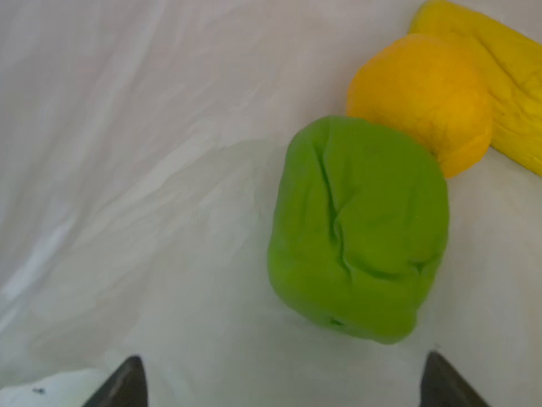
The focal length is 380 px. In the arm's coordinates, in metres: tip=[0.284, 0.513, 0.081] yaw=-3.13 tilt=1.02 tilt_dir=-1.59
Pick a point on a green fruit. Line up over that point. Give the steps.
Green fruit: pixel (359, 228)
Where the gripper would land: (271, 390)
Gap right in the picture ≈ 0.027 m
Gap up in the picture ≈ 0.042 m
Picture right, in the arm's axes = (cos(yaw), sin(yaw)) = (cos(-3.13), sin(-3.13)) = (-1.000, -0.012)
Picture up, in the arm's axes = (-sin(yaw), cos(yaw)) = (0.012, -1.000)
Move = gap right · picture right + gap up · picture up = 0.027 · (-1.000, -0.012) + 0.042 · (0.012, -1.000) = (-0.026, -0.042) m
Goal = tip + move = (0.284, 0.513) + (-0.026, -0.042) = (0.258, 0.471) m
Distance to move = √((-0.026)² + (-0.042)²) = 0.049 m
Lined up before the move (within 0.02 m)? 0.049 ≥ 0.02, so no
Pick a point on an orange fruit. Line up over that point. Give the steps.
Orange fruit: pixel (419, 100)
Where the gripper would land: (271, 390)
Gap right in the picture ≈ 0.060 m
Gap up in the picture ≈ 0.096 m
Picture right, in the arm's axes = (cos(yaw), sin(yaw)) = (cos(-3.13), sin(-3.13)) = (-1.000, -0.012)
Picture up, in the arm's axes = (-sin(yaw), cos(yaw)) = (0.012, -1.000)
Move = gap right · picture right + gap up · picture up = 0.060 · (-1.000, -0.012) + 0.096 · (0.012, -1.000) = (-0.059, -0.097) m
Goal = tip + move = (0.284, 0.513) + (-0.059, -0.097) = (0.225, 0.416) m
Distance to move = √((-0.059)² + (-0.097)²) = 0.114 m
Lined up before the move (within 0.02 m)? 0.114 ≥ 0.02, so no
